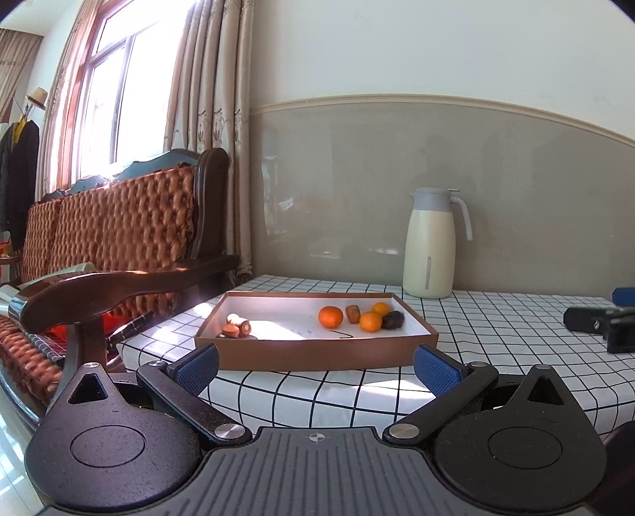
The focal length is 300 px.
the spot at pixel (102, 167) compared to the spot at pixel (445, 94), nearer: the spot at pixel (445, 94)
which farther the spot at pixel (211, 227) or the spot at pixel (125, 296): the spot at pixel (211, 227)
further back: the spot at pixel (410, 94) or the spot at pixel (218, 378): the spot at pixel (410, 94)
the spot at pixel (405, 342) depth (from camera): 38 centimetres
the spot at pixel (211, 227)–the spot at pixel (410, 94) distance: 72 centimetres
